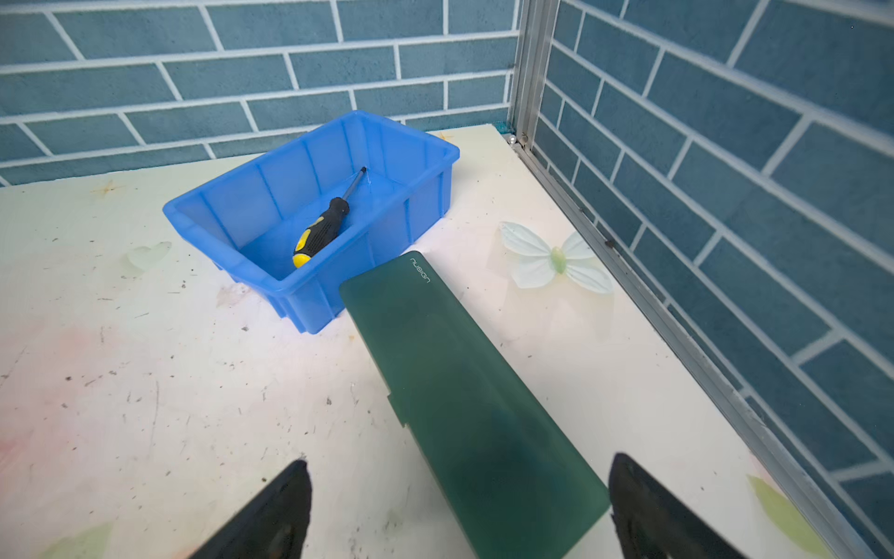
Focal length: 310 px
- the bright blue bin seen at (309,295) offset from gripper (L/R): left 10 cm
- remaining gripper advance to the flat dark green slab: 9 cm
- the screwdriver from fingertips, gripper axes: left 11 cm, up 0 cm, forward 20 cm
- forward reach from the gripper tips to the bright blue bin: 13 cm
